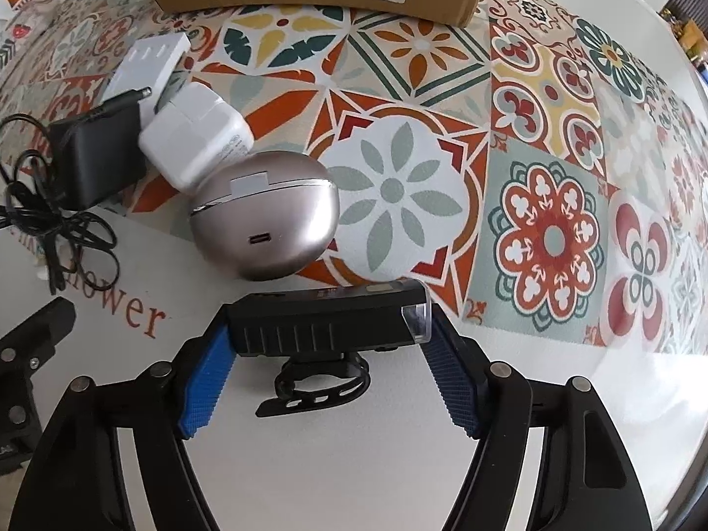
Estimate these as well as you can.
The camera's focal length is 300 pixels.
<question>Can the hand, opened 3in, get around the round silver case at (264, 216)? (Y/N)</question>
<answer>Y</answer>
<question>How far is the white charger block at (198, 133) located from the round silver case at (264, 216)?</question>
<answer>About 2.0in.</answer>
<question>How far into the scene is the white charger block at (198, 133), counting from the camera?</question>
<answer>4.8in or so.</answer>
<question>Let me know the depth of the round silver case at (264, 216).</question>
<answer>4.3in, roughly.</answer>
